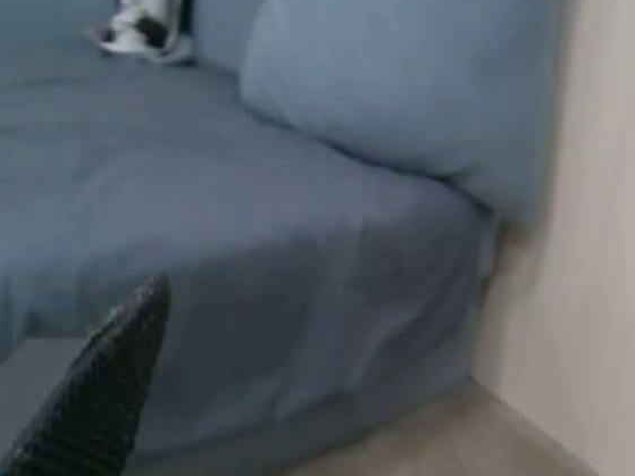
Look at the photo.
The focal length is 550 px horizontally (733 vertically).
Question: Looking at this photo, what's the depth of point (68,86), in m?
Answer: 1.091 meters.

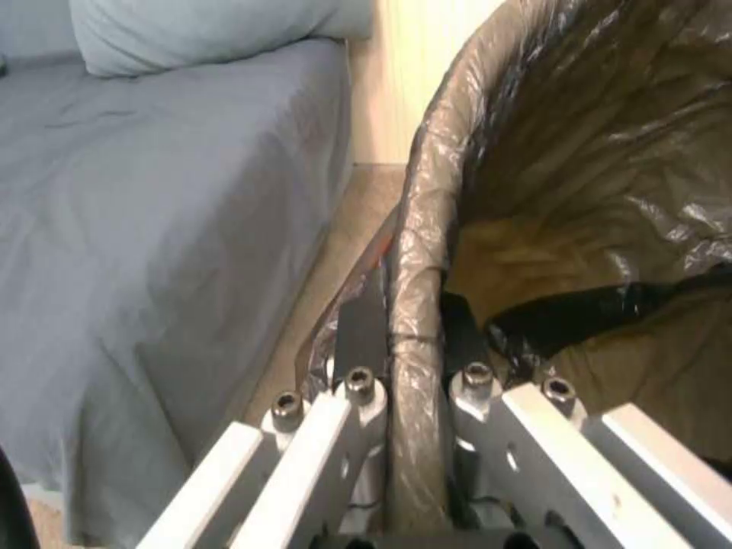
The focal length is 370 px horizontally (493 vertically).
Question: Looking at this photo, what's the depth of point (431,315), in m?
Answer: 0.109 meters.

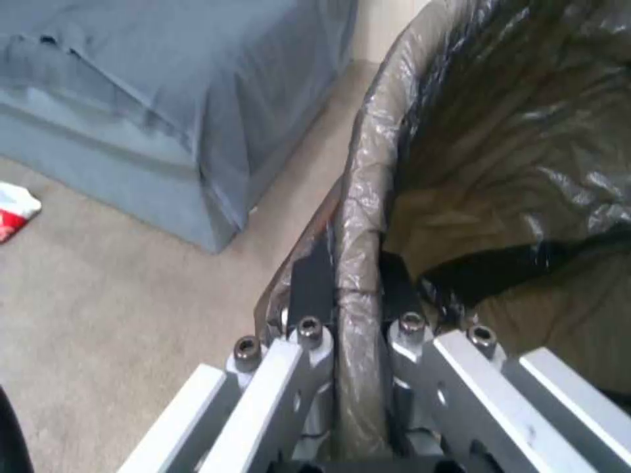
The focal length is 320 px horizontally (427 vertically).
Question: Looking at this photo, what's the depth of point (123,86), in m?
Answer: 0.479 meters.

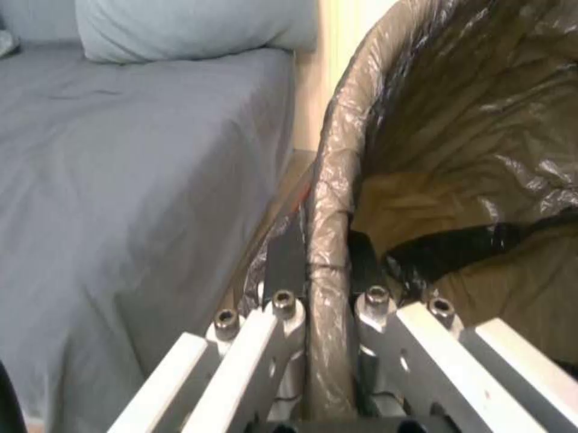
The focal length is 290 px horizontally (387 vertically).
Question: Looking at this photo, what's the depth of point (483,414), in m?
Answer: 0.061 meters.

